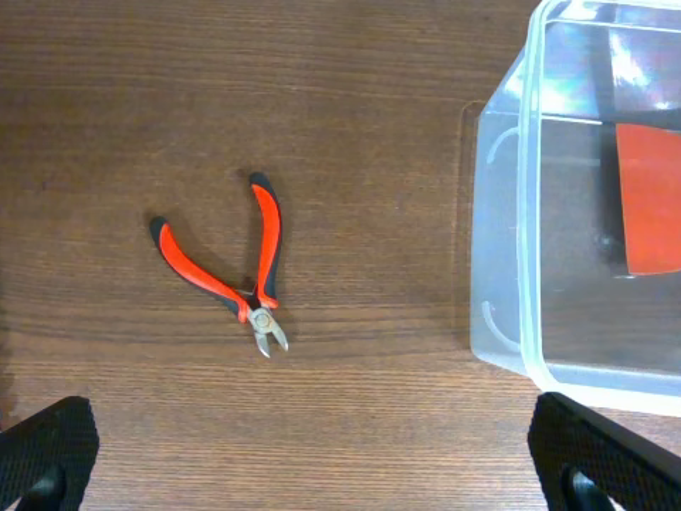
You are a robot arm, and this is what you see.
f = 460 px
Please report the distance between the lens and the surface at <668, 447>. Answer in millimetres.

284 mm

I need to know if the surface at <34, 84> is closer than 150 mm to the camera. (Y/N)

N

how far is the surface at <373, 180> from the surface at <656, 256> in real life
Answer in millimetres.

186 mm

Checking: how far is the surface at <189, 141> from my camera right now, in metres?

0.293 m

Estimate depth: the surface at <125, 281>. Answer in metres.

0.275 m

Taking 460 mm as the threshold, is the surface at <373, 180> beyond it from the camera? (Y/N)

N

